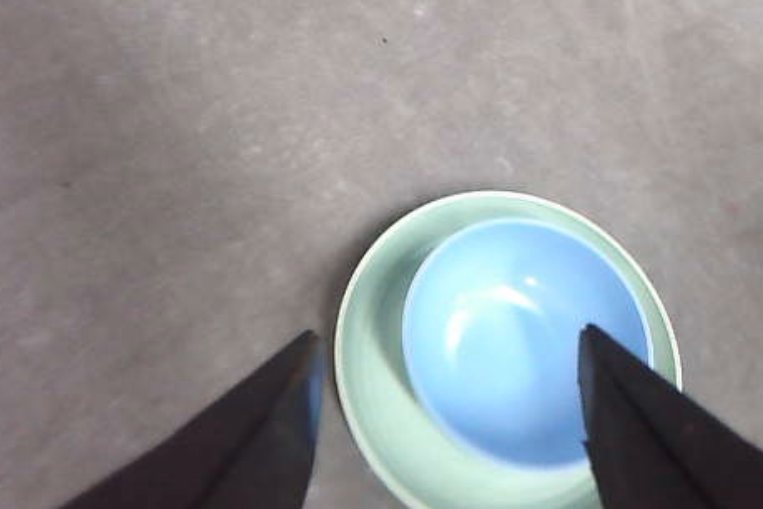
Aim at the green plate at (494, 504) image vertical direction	down
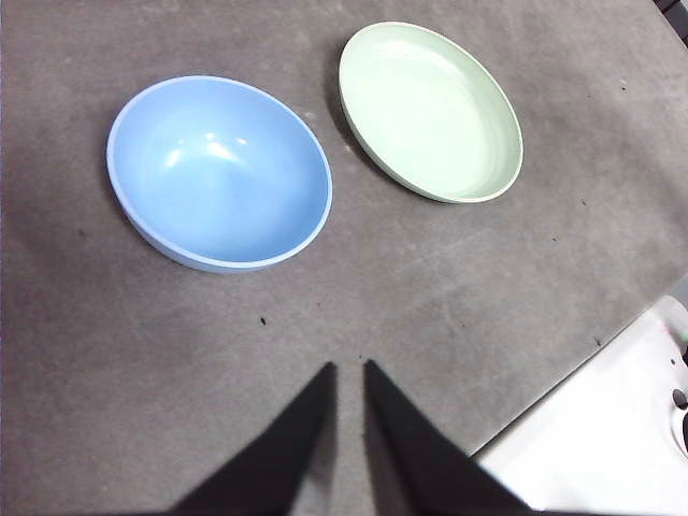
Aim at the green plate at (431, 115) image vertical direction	up
